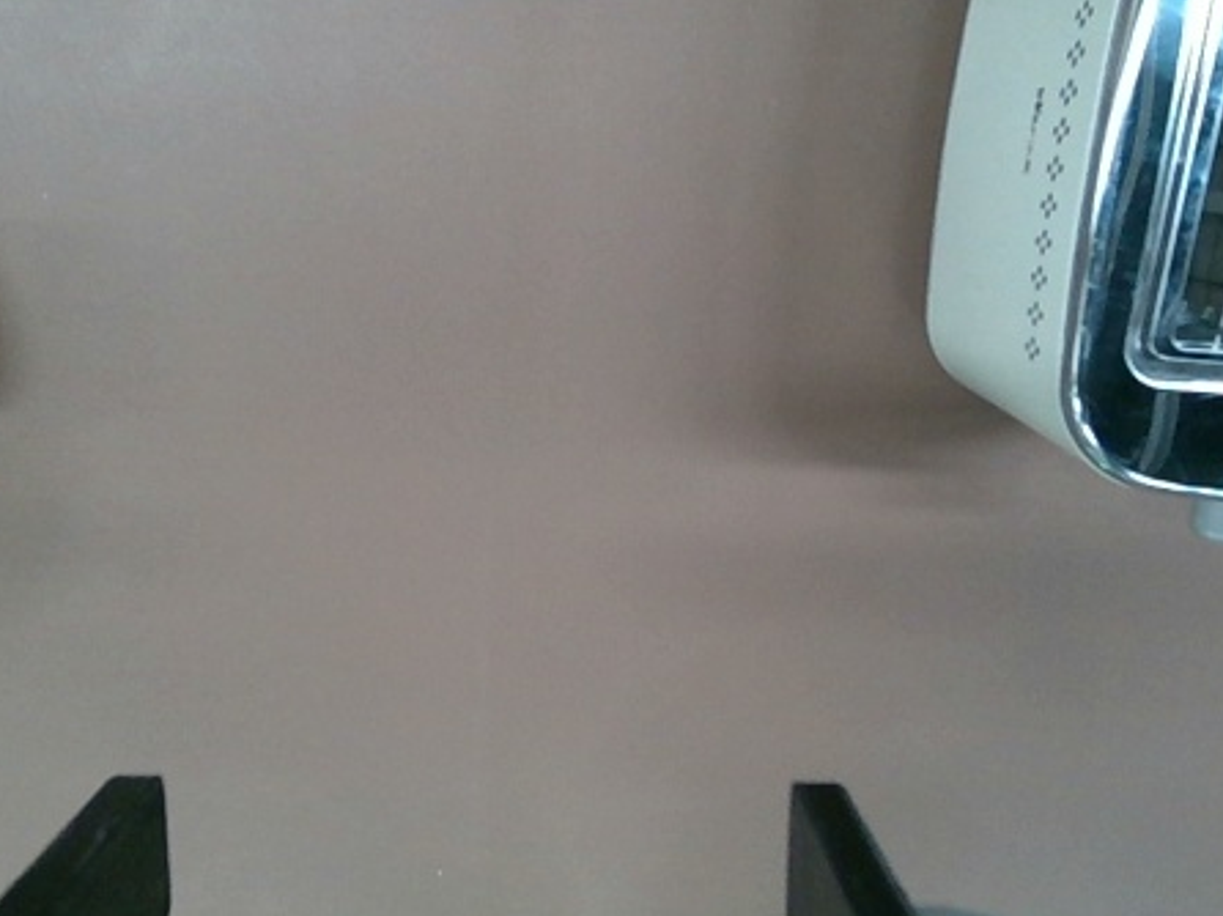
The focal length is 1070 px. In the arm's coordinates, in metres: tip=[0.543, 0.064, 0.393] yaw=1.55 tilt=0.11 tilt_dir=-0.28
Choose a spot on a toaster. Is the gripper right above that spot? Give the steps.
Toaster: pixel (1183, 248)
Where the gripper would land: (551, 363)
Offset right in the picture ≈ 0.217 m
Offset up in the picture ≈ 0.070 m
Picture right, in the arm's axes = (cos(yaw), sin(yaw)) = (cos(1.55), sin(1.55)) = (0.021, 1.000)
Picture up, in the arm's axes = (-sin(yaw), cos(yaw)) = (-1.000, 0.021)
Move = offset right × picture right + offset up × picture up = 0.217 × (0.021, 1.000) + 0.070 × (-1.000, 0.021) = (-0.065, 0.218) m
New position = tip + move = (0.543, 0.064) + (-0.065, 0.218) = (0.478, 0.282) m
Length of the move = √((-0.065)² + 0.218²) = 0.227 m
Lined up (within 0.02 m)? 0.227 ≥ 0.02, so no
